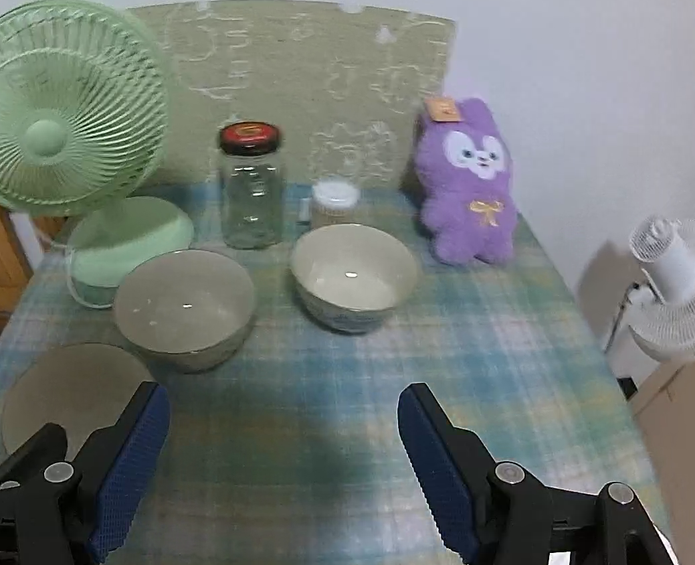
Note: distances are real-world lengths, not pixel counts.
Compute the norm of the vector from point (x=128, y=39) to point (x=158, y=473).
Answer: 0.344 metres.
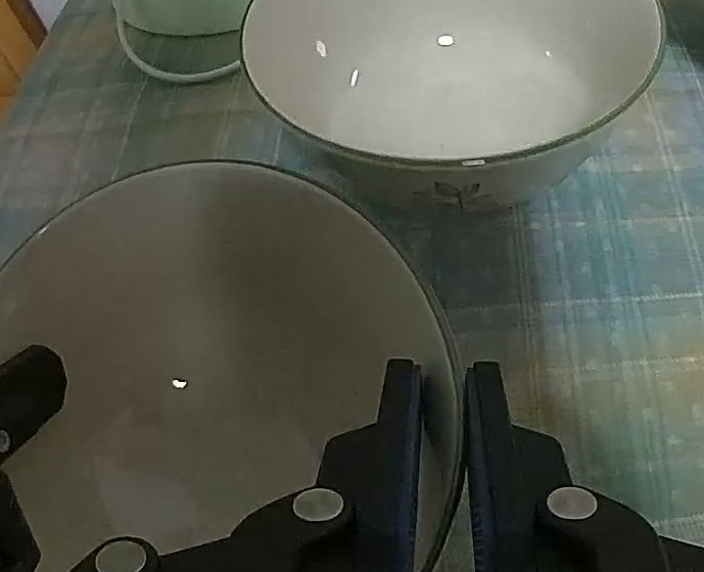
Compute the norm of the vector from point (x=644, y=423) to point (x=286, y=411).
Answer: 0.105 metres.
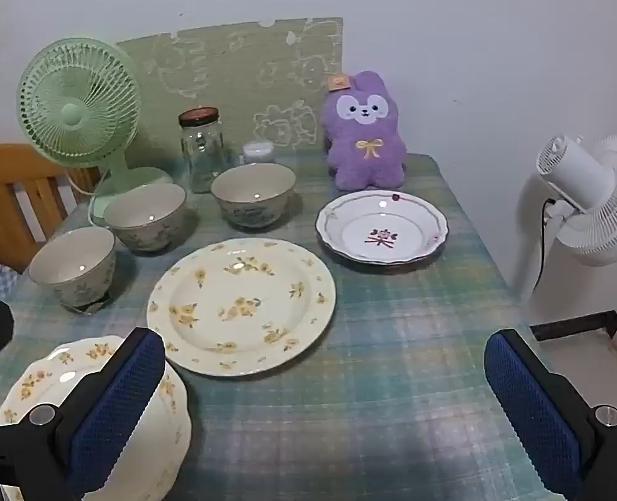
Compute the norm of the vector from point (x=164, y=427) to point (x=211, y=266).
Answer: 0.214 metres.
